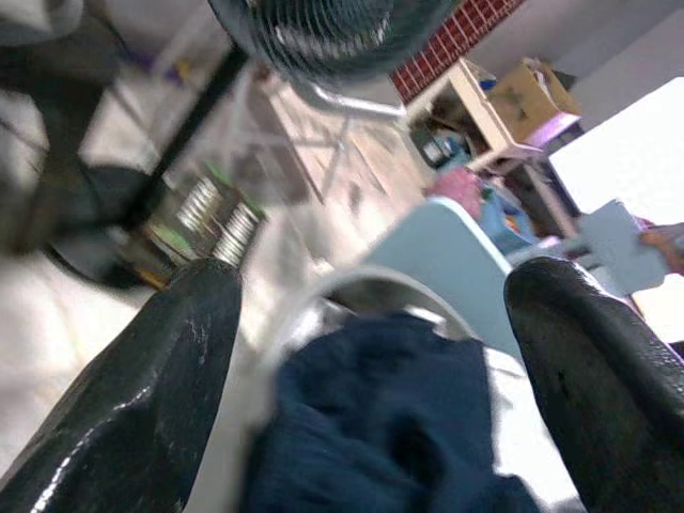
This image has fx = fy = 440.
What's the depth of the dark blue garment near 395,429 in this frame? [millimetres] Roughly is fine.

264 mm

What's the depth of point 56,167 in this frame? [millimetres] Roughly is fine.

643 mm

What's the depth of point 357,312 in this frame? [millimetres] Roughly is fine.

449 mm

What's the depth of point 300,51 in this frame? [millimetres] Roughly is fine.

489 mm

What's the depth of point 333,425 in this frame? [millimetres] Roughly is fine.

213 mm

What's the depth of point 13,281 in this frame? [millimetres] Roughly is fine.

798 mm

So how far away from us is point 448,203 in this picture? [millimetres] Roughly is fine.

497 mm

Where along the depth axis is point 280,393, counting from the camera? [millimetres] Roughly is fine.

258 mm

